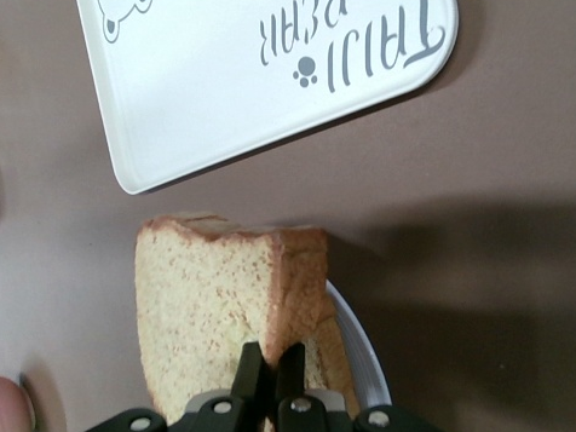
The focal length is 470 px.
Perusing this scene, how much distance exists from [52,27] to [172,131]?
0.287m

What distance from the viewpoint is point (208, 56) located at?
362 millimetres

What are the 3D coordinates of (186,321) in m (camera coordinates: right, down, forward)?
(-0.041, 0.043, 0.196)

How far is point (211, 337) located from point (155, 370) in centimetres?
6.0

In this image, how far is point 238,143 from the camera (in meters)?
0.356

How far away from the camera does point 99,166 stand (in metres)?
0.539

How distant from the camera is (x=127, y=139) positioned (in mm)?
473

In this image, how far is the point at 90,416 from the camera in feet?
2.329

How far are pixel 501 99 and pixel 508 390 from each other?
149 millimetres

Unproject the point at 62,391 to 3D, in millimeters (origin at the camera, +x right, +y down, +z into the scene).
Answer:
(-368, 286, 785)

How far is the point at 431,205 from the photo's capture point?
0.834 ft

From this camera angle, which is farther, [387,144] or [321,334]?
[387,144]

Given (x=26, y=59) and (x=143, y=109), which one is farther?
(x=26, y=59)

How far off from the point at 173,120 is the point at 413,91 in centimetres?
23.3

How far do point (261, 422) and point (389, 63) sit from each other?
19.4cm

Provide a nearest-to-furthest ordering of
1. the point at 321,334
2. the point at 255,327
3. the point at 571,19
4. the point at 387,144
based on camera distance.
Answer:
the point at 255,327
the point at 571,19
the point at 321,334
the point at 387,144

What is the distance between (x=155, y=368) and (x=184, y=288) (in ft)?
0.176

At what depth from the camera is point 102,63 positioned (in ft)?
1.581

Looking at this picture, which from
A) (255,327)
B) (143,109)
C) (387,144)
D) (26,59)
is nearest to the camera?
(255,327)

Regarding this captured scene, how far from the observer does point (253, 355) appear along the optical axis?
15.1 centimetres

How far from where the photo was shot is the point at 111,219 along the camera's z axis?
1.776 feet

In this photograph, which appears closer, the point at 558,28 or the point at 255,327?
the point at 255,327

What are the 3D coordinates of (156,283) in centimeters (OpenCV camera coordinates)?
(-5.9, 3.0, 21.4)
